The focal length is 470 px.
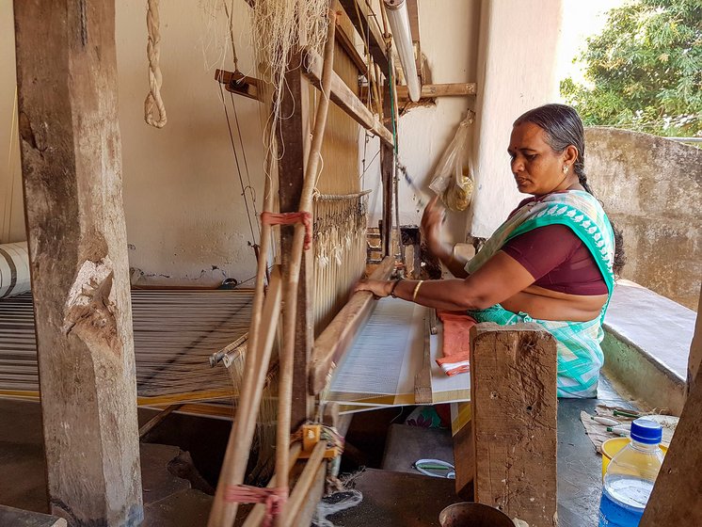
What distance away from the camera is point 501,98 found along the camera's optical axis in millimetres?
3447

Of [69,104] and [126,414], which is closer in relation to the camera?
[69,104]

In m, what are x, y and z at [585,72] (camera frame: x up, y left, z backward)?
(3.08, -3.80, -7.68)

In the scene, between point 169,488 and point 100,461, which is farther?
point 169,488

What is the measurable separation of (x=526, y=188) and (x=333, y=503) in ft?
3.83

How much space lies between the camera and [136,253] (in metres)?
4.13

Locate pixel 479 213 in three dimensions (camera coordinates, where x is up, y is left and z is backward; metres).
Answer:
(0.38, -0.97, -3.59)

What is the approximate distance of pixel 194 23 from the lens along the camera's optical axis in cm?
368

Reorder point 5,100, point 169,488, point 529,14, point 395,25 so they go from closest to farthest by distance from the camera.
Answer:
point 169,488 < point 395,25 < point 529,14 < point 5,100

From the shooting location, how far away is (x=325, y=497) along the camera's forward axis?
3.94ft

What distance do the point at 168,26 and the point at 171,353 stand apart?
292cm

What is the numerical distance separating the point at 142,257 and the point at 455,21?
10.5 feet

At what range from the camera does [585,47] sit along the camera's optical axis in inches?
300

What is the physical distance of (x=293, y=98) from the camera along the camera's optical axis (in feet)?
3.39

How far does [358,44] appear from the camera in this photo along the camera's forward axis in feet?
9.10

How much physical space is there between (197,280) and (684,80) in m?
7.14

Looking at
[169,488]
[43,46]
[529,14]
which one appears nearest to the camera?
[43,46]

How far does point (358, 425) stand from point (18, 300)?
218 cm

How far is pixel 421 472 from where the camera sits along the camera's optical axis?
164cm

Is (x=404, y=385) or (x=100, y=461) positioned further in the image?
(x=404, y=385)

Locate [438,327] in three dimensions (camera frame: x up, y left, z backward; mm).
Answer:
(-245, -336, -1834)

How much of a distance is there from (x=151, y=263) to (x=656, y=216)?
5.01 meters

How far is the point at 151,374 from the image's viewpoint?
1.75 meters
